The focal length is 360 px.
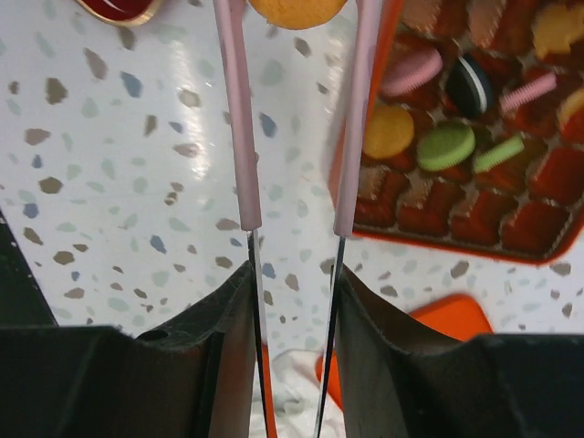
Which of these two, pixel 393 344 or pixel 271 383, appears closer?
pixel 393 344

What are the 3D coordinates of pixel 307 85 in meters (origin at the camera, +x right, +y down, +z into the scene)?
(0.006, -0.103, 0.265)

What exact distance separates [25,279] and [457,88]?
0.40 meters

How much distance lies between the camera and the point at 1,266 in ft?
1.06

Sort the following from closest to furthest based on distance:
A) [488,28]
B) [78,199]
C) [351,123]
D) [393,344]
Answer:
[393,344] < [351,123] < [488,28] < [78,199]

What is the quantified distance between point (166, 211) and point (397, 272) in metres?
0.22

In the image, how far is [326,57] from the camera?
0.843 feet

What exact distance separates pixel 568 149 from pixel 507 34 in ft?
0.31

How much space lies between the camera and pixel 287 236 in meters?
0.32

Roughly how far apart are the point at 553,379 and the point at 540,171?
27.9 centimetres

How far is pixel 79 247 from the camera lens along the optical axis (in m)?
0.32

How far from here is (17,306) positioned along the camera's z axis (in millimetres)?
343

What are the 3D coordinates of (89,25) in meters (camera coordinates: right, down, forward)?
(-0.143, -0.136, 0.242)

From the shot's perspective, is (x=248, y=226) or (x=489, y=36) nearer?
(x=248, y=226)

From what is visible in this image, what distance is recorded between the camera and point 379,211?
265 mm

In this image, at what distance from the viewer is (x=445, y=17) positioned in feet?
0.72

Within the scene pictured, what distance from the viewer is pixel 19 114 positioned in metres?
0.27
